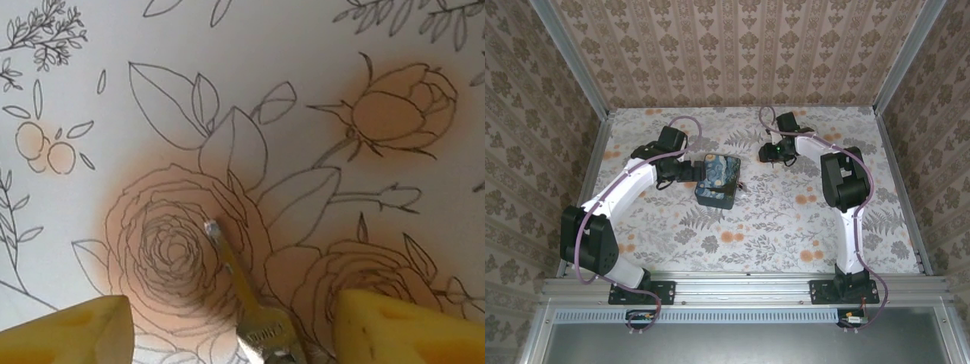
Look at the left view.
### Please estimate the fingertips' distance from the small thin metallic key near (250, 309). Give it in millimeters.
8 millimeters

